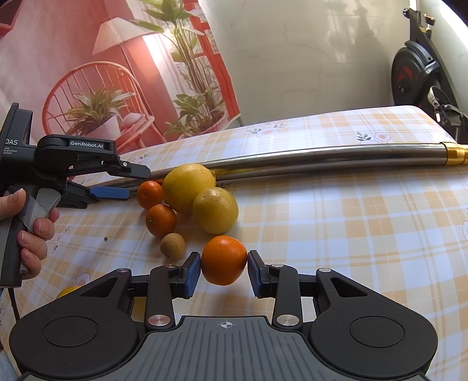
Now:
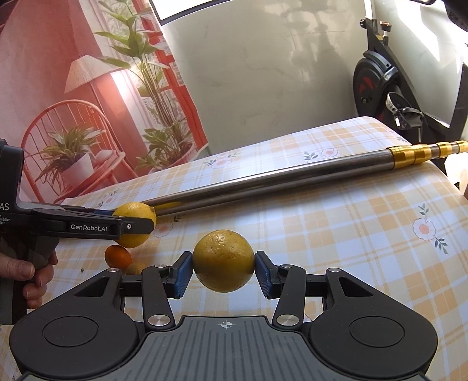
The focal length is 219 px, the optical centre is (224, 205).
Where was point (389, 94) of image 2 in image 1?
[432, 87]
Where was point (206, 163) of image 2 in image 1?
[250, 132]
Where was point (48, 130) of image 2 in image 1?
[74, 91]
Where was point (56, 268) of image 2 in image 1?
[75, 235]
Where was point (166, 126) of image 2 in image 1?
[198, 93]
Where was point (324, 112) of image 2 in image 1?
[360, 95]
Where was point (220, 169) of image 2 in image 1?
[266, 139]
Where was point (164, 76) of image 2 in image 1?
[198, 42]
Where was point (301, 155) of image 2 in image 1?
[354, 135]
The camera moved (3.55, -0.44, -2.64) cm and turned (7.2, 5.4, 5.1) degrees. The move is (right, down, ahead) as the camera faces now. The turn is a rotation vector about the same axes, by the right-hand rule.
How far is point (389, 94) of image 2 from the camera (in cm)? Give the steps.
Same point in image 1: (432, 87)
Lens distortion: too large to triangulate
Estimated depth ≈ 46.1 cm
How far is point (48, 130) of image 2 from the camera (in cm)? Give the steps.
Same point in image 1: (74, 91)
Lens distortion: too large to triangulate
Estimated depth ≈ 57.1 cm
